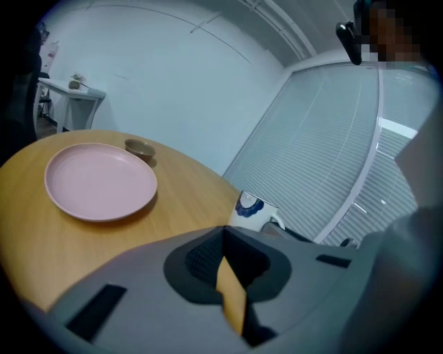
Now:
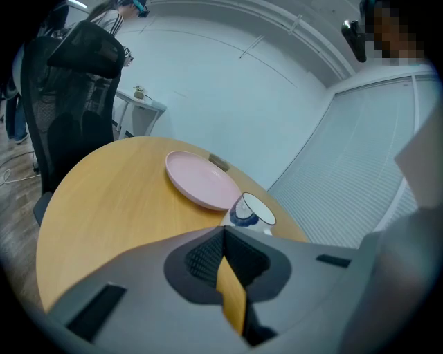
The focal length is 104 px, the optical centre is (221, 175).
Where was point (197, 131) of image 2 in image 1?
[140, 116]
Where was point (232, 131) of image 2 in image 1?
[180, 114]
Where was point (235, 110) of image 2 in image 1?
[182, 91]
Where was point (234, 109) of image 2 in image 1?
[181, 89]
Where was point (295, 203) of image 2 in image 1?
[250, 185]
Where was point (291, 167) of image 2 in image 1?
[244, 148]
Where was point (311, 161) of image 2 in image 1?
[265, 140]
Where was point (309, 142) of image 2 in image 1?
[263, 122]
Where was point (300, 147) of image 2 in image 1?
[254, 127]
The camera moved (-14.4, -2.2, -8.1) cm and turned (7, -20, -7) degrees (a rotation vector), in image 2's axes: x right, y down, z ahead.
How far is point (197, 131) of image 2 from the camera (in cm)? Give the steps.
In image 1: (140, 116)
Lens distortion: too large to triangulate
Depth ≈ 135.4 cm
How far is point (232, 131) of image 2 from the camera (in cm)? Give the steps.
In image 1: (180, 114)
Lens distortion: too large to triangulate
Depth ≈ 133.3 cm
